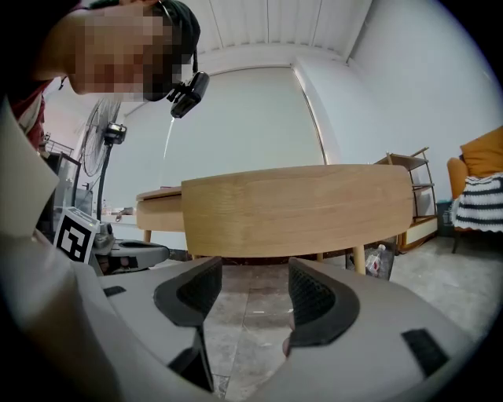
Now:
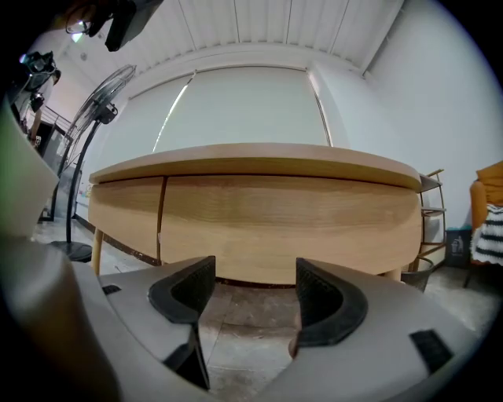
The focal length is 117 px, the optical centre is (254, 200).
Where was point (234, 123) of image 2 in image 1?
[232, 129]
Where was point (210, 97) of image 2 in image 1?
[204, 106]
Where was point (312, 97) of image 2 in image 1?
[299, 93]
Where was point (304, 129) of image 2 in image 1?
[294, 125]
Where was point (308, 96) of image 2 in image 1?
[295, 92]
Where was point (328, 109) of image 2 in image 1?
[314, 103]
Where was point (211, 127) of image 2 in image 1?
[211, 135]
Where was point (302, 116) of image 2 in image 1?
[291, 113]
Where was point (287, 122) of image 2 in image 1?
[278, 122]
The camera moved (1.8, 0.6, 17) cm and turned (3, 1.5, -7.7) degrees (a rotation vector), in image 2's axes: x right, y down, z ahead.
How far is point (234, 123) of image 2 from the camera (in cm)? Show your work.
Match in image 1: (232, 129)
Lens distortion: too large to triangulate
Depth by eye ≈ 97.9 cm
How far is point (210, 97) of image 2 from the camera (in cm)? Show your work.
Match in image 1: (204, 106)
Lens distortion: too large to triangulate
Depth by eye ≈ 106.6 cm
